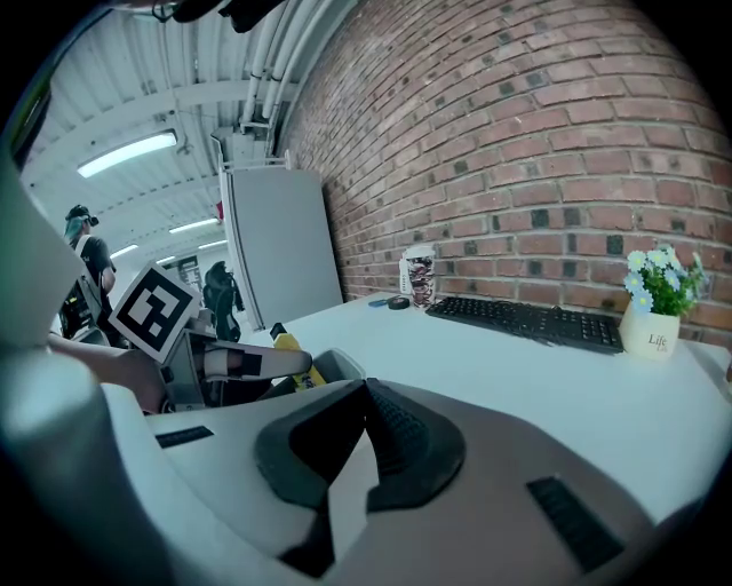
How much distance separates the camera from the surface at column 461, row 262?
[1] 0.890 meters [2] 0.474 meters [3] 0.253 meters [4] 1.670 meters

[2] 0.474 meters

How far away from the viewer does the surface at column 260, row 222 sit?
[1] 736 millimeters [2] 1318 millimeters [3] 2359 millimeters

[1] 736 millimeters

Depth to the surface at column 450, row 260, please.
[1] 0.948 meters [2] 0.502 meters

[2] 0.502 meters

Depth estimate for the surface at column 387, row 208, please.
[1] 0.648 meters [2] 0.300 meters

[1] 0.648 meters

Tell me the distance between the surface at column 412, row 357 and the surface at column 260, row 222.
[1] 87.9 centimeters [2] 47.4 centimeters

[1] 87.9 centimeters

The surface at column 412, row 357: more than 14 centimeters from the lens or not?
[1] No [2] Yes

[2] Yes

